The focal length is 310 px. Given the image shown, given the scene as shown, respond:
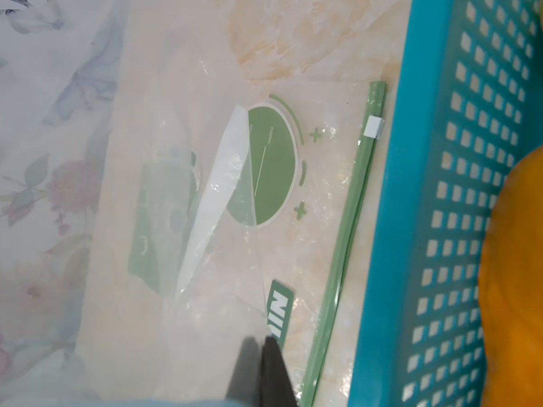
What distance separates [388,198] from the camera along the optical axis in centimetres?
11.2

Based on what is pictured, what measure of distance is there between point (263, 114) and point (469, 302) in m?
0.211

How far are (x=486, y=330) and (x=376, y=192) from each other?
0.100 meters

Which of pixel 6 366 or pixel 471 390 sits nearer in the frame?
pixel 471 390

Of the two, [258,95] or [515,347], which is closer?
[515,347]

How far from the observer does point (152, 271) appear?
39.7 cm

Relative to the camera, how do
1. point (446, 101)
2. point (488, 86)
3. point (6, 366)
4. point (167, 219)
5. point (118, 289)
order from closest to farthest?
point (446, 101)
point (488, 86)
point (167, 219)
point (118, 289)
point (6, 366)

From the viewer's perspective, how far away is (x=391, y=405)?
0.376 ft

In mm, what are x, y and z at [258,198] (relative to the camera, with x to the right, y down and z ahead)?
(-12, -6, 289)

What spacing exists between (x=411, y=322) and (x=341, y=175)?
5.37 inches

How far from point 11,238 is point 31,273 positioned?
0.064 m

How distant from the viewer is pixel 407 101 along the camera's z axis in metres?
0.108

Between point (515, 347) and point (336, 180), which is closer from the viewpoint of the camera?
point (515, 347)

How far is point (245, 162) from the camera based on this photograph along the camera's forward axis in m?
0.298

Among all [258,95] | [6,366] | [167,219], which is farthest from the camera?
[6,366]

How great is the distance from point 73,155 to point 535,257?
1.924 feet

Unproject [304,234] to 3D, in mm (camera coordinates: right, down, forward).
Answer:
(27, 23, 257)

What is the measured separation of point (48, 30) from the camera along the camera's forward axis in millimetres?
461

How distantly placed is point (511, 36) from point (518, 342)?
12.2 cm

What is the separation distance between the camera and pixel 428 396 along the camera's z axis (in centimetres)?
13.4

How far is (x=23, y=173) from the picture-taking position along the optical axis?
1.562 ft

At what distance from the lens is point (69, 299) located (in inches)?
21.54

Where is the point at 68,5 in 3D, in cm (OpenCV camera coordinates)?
(-33.1, -30.2, 47.5)
